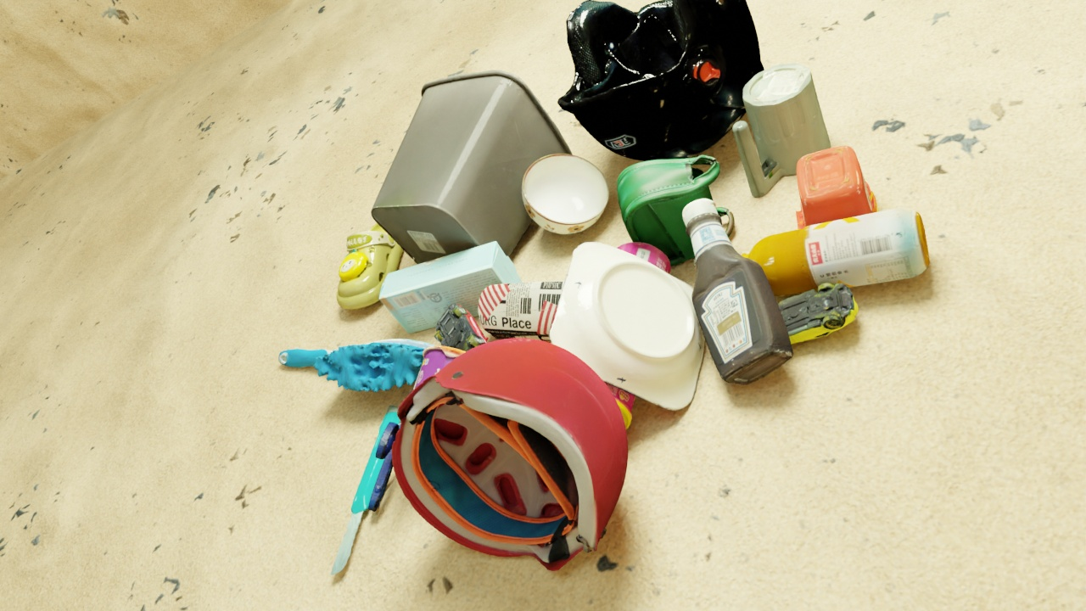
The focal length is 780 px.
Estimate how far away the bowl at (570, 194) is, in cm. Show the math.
Opposite edges: (521, 194), (609, 194)
Physical size ≈ 11.6 cm
Size in the image = 609 − 521 = 88 px
Depth = focal length × physical size ÷ size in the image = 780 × 11.6 ÷ 88 = 102.8 cm
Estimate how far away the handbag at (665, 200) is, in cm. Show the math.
Opposite edges: (672, 158), (672, 264)
Physical size ≈ 12.0 cm
Size in the image = 264 − 158 = 106 px
Depth = focal length × physical size ÷ size in the image = 780 × 12.0 ÷ 106 = 88.3 cm
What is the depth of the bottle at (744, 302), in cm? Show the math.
Opposite edges: (696, 199), (762, 377)
Physical size ≈ 18.9 cm
Size in the image = √((762 − 696)² + (377 − 199)²) = 190 px
Depth = focal length × physical size ÷ size in the image = 780 × 18.9 ÷ 190 = 77.6 cm
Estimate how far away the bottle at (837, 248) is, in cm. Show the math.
Opposite edges: (746, 256), (924, 228)
Physical size ≈ 18.0 cm
Size in the image = √((924 − 746)² + (256 − 228)²) = 180 px
Depth = focal length × physical size ÷ size in the image = 780 × 18.0 ÷ 180 = 78.0 cm
